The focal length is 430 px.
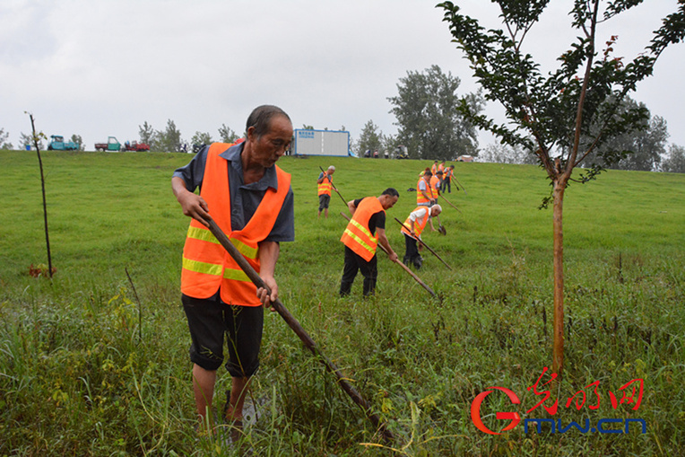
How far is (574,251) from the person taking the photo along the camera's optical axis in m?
9.87

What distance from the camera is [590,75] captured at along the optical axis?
2.91 m

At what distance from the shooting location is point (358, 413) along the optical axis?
2600mm

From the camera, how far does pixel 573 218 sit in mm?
14445

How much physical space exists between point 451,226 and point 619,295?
8.22 metres

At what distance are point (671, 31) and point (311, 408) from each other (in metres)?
3.30

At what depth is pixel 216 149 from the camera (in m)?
2.53

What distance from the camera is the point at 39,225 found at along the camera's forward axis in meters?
11.8

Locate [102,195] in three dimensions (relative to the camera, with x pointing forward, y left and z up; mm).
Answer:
(17812, 9911, 1371)

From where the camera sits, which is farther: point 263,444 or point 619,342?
point 619,342

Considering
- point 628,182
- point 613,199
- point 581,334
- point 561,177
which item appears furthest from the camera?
point 628,182

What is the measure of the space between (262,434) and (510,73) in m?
2.88

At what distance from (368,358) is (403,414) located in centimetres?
84

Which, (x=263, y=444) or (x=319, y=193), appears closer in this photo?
(x=263, y=444)

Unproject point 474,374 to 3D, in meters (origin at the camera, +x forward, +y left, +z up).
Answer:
(2.90, -0.89, -0.98)

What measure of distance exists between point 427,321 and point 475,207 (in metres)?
13.0

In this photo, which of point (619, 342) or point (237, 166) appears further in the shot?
point (619, 342)

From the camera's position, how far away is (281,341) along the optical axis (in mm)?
3602

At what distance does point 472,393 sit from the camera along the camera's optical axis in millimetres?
2770

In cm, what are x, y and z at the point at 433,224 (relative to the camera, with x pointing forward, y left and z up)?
(1290, -272, 11)

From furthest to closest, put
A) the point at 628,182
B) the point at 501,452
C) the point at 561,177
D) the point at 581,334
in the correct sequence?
the point at 628,182 > the point at 581,334 > the point at 561,177 > the point at 501,452

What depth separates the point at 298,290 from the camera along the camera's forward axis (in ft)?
18.5

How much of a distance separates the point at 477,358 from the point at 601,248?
28.5 ft
